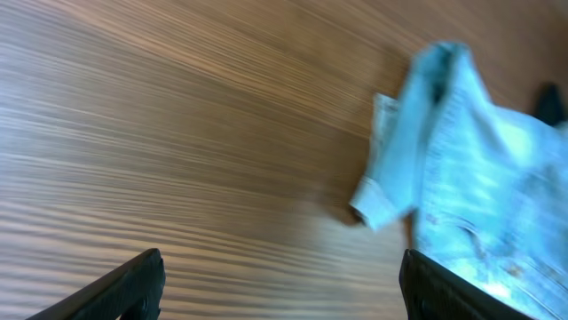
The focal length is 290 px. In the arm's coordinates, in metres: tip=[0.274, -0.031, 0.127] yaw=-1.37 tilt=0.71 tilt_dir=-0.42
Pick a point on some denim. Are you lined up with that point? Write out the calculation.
Denim: at (466, 165)
Where the gripper would land, going straight down: (200, 220)
Error right in the image ≈ 0.304 m
Error up in the image ≈ 0.054 m
Image right, in the arm's axes = (cos(yaw), sin(yaw)) = (cos(-1.37), sin(-1.37)) = (0.199, -0.980)
Image up, in the arm's axes = (-sin(yaw), cos(yaw)) = (0.980, 0.199)
Move = error right × image right + error up × image up = 0.304 × (0.199, -0.980) + 0.054 × (0.980, 0.199) = (0.113, -0.287) m
Target = tip + move = (0.274, -0.031) + (0.113, -0.287) = (0.387, -0.318) m
Distance to move = √(0.113² + (-0.287)²) = 0.308 m
Lined up (within 0.02 m)? 0.308 ≥ 0.02, so no
